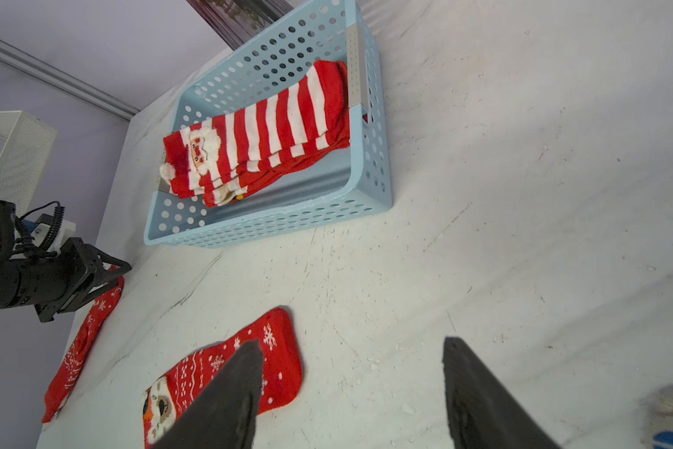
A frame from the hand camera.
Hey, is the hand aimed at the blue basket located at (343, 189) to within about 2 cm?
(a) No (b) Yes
(b)
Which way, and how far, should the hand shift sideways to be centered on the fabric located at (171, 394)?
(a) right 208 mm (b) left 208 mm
(b)
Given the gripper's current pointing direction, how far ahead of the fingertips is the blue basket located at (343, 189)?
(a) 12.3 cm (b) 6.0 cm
(a)
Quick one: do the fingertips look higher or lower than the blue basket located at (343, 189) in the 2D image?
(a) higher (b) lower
(b)
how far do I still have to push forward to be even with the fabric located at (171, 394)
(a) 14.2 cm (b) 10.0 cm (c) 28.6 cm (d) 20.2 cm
(a)
